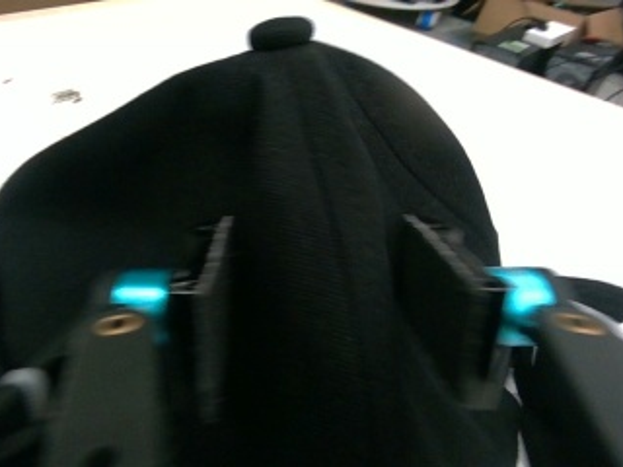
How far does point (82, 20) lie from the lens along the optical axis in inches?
15.62

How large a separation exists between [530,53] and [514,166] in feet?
4.39

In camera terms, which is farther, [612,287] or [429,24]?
[429,24]

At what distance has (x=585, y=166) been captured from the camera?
0.29 m

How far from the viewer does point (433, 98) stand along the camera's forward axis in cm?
34.9

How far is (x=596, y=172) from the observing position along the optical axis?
0.29m

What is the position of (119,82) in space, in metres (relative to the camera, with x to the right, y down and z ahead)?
(-0.145, -0.114, 0.307)

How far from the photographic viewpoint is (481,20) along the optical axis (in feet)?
7.56

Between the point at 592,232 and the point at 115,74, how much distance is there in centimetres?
33.6

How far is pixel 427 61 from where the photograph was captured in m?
0.41

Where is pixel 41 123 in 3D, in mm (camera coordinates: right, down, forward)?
(-172, -70, 254)

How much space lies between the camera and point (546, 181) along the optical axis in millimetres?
274

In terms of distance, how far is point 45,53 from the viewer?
0.33 meters

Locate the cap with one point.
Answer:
[291, 195]

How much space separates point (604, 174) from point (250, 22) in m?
0.35

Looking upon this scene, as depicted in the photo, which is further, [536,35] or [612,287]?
[536,35]

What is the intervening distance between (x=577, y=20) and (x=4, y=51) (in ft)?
7.88
